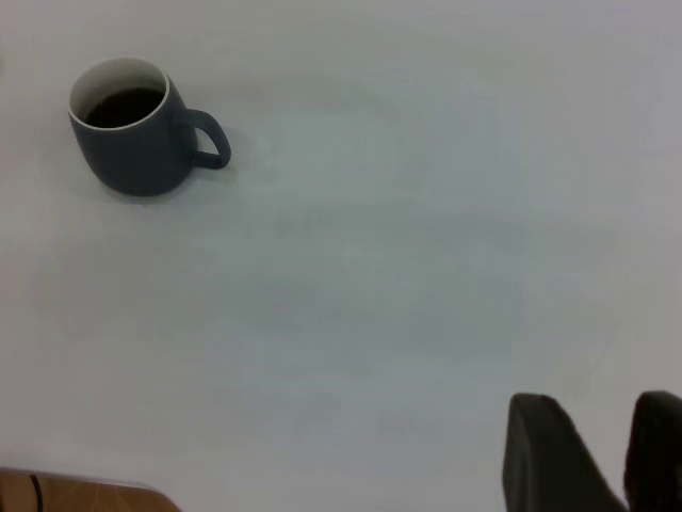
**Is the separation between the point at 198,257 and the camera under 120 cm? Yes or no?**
Yes

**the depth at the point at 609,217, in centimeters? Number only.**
57.2

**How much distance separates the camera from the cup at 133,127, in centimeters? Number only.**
50.6

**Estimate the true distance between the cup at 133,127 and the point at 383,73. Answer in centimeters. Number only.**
27.1

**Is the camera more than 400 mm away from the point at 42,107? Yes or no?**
Yes

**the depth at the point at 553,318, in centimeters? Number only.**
52.4

